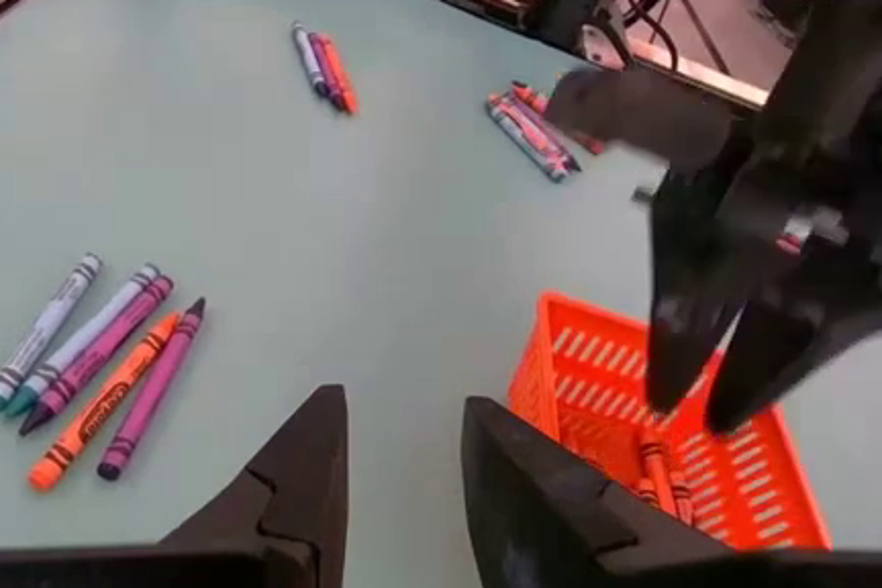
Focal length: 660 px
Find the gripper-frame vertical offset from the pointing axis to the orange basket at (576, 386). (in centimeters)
Shift 8.6 centimeters down.
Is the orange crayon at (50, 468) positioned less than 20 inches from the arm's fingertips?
Yes
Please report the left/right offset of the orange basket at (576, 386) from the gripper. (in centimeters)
Probably 9.4 centimeters to the right.
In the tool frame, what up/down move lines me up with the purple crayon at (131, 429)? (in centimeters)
The gripper should go 7.1 centimeters down.
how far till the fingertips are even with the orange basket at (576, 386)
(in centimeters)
Close to 18.3 centimeters.
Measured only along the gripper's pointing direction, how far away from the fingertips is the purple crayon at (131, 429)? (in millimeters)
Roughly 118 millimeters.
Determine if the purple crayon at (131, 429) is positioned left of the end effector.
Yes
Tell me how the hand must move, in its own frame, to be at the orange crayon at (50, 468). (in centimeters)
Move 11.6 centimeters to the left, 7.5 centimeters down and 9.9 centimeters forward.
